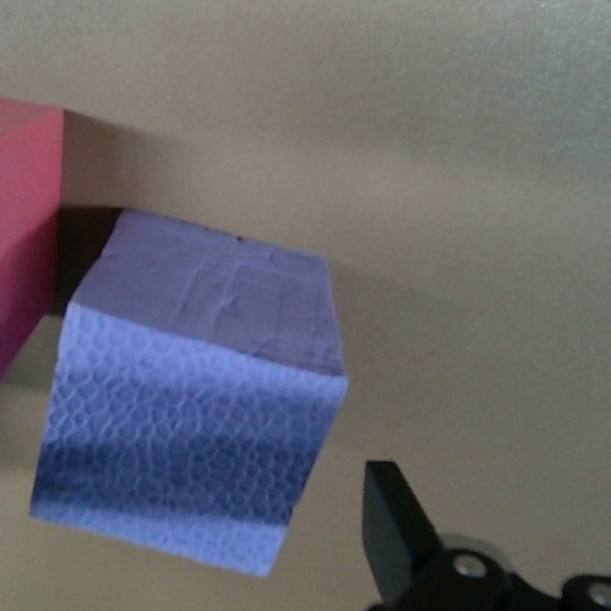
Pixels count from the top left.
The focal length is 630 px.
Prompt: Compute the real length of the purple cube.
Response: About 82 mm.

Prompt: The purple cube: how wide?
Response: About 58 mm.

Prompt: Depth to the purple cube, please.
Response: Roughly 129 mm from the viewpoint.

